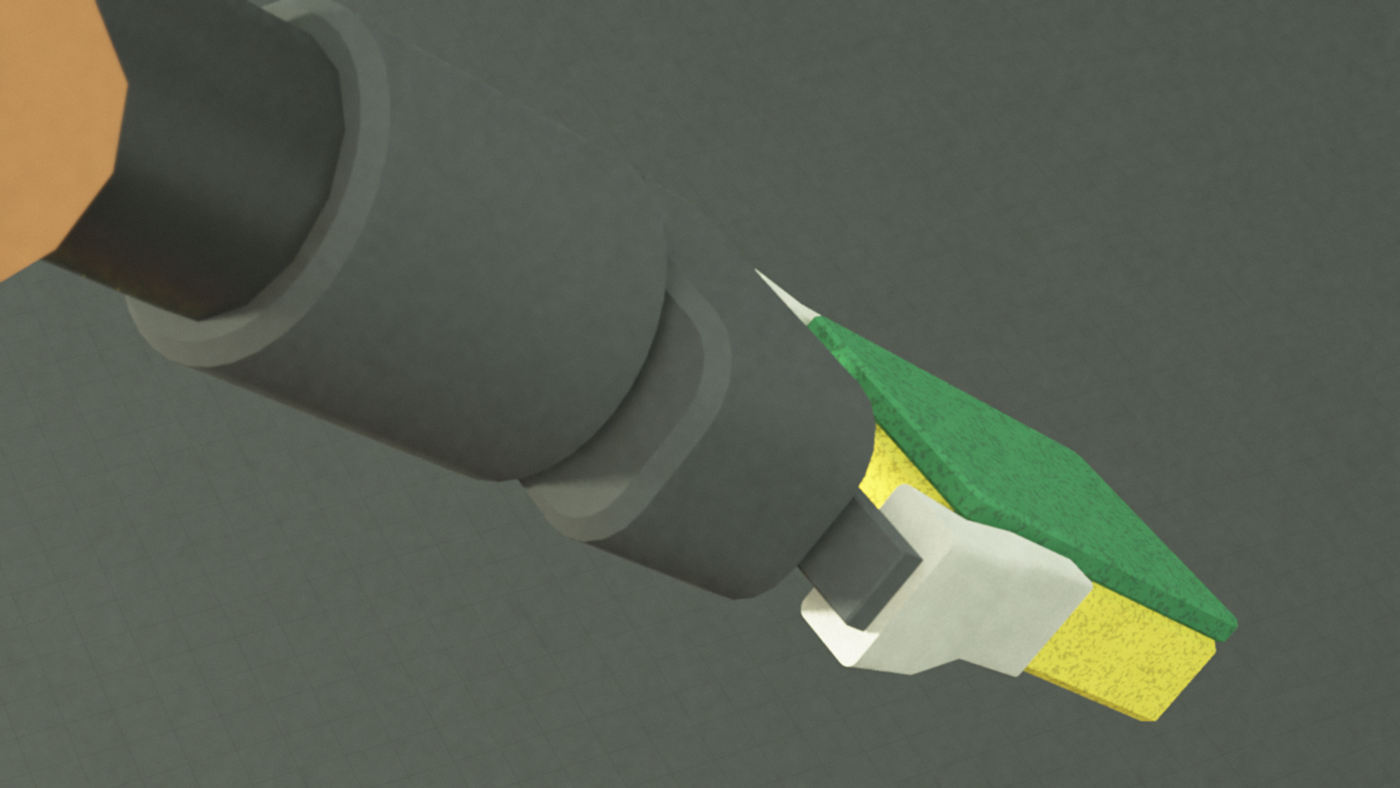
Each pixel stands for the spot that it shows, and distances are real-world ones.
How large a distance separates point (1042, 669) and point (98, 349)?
0.648 m

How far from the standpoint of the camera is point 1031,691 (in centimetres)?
100.5

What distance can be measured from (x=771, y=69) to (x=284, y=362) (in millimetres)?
897

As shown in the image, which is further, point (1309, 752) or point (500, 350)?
point (1309, 752)

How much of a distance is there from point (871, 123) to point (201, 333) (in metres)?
0.873

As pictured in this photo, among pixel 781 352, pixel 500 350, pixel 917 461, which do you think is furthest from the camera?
pixel 917 461

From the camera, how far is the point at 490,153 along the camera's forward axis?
1.367ft

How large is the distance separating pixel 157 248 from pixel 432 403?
5.5cm

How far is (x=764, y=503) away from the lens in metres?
0.455

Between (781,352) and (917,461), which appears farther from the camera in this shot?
(917,461)

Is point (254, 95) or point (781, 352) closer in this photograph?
point (254, 95)

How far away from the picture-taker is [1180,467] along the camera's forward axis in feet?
3.612

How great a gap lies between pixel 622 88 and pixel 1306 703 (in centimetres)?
44.3

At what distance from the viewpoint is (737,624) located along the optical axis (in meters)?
1.021

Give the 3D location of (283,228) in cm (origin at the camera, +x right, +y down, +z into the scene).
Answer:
(-6.0, -2.4, 39.6)

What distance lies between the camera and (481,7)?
131.0 centimetres

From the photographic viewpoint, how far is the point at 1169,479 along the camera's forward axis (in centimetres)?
109.5

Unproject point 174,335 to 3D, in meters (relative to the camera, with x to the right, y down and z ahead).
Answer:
(-0.078, -0.009, 0.413)

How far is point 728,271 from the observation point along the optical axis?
18.81 inches

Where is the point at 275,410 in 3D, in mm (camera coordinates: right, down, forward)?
(-167, 7, 1091)

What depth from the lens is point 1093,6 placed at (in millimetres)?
1345

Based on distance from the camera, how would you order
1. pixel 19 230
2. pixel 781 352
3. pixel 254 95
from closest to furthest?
pixel 19 230
pixel 254 95
pixel 781 352

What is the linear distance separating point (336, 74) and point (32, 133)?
0.064 metres
